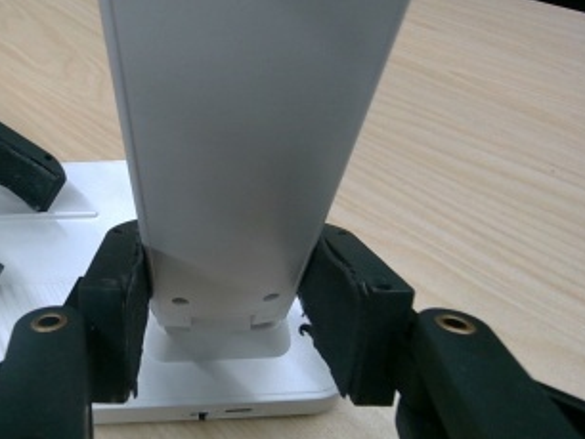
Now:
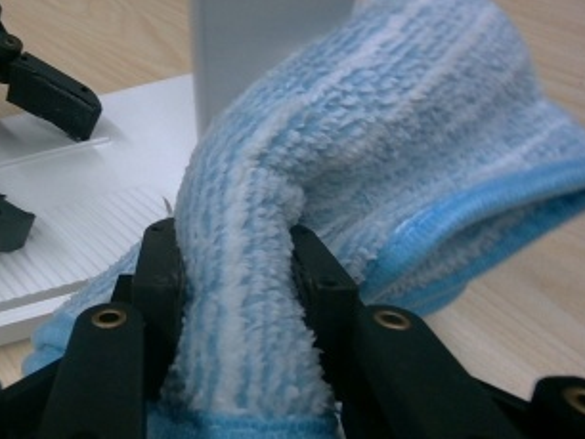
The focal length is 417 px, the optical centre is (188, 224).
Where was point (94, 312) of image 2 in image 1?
on the gripper
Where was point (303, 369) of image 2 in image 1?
out of view
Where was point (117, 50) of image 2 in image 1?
[93, 115]
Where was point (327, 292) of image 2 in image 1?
on the gripper
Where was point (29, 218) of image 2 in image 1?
moved
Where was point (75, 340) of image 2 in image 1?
on the gripper
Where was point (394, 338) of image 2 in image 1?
on the gripper
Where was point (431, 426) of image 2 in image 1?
on the gripper
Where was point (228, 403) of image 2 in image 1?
out of view
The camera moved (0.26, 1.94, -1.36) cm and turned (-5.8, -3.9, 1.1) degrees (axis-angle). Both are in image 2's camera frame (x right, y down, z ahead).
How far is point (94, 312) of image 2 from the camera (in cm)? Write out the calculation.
Match in image 1: it moves with the camera, so can't triangulate
Estimated depth ≈ 7.1 cm
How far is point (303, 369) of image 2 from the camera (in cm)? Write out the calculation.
Match in image 1: out of view, so can't triangulate
Estimated depth ≈ 7.1 cm
